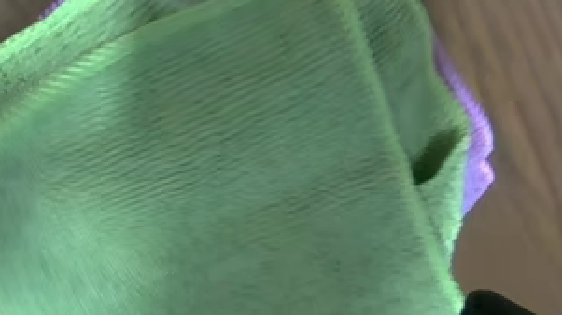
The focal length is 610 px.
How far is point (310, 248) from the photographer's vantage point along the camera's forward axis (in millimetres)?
173

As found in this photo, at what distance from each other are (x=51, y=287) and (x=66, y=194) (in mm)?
27

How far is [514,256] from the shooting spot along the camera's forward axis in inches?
12.27

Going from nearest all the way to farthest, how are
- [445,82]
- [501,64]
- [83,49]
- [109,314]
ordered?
[83,49], [109,314], [445,82], [501,64]

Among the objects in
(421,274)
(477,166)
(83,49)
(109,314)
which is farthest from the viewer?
(477,166)

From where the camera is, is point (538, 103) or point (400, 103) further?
point (538, 103)

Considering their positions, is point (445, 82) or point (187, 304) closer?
point (187, 304)

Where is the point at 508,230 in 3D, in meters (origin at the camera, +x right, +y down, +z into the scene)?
(0.102, 0.033, 0.307)

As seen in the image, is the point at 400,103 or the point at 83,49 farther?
the point at 400,103

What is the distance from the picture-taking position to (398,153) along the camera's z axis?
0.172m

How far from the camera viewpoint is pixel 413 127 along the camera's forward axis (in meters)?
0.189

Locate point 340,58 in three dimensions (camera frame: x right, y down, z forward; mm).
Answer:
(14, -25, 154)

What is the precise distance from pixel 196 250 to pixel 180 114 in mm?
39

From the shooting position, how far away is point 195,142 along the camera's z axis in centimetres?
15.3

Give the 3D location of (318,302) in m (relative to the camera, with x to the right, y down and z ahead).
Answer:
(0.009, 0.041, 0.180)

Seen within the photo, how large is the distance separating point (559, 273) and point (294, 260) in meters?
0.204

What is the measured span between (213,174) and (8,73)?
0.058 meters

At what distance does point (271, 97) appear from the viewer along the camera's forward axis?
153mm

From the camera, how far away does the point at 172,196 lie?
0.157 m

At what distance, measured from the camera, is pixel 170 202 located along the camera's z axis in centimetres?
15.7

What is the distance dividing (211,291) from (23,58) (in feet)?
0.268

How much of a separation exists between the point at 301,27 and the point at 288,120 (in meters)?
0.024

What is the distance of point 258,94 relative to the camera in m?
0.152
